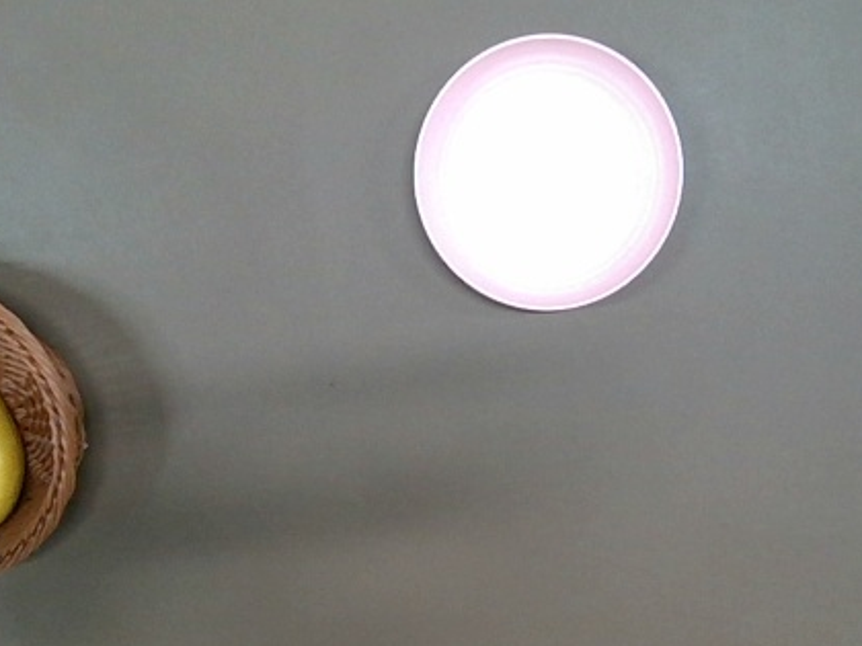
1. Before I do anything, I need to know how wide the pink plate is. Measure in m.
0.195
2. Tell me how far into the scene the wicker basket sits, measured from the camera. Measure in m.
0.575
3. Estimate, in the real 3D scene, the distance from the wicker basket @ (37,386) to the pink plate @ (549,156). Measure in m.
0.410
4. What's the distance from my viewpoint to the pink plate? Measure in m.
0.589
